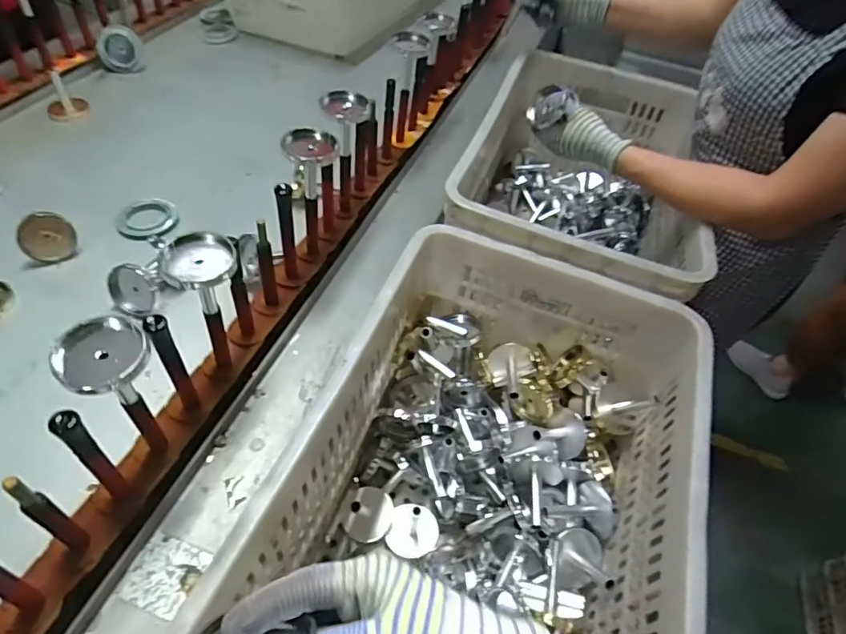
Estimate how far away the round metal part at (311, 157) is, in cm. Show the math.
Edges: (309, 127), (309, 199)
True size ≈ 8.7 cm
Apparent size = 199 - 127 = 72 px
Focal length ≈ 530 px
Distance = focal length · true size / apparent size = 530 · 8.7 / 72 = 64.0 cm
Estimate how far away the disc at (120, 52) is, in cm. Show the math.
Edges: (120, 24), (120, 73)
True size ≈ 9.9 cm
Apparent size = 73 - 24 = 49 px
Distance = focal length · true size / apparent size = 530 · 9.9 / 49 = 107.1 cm
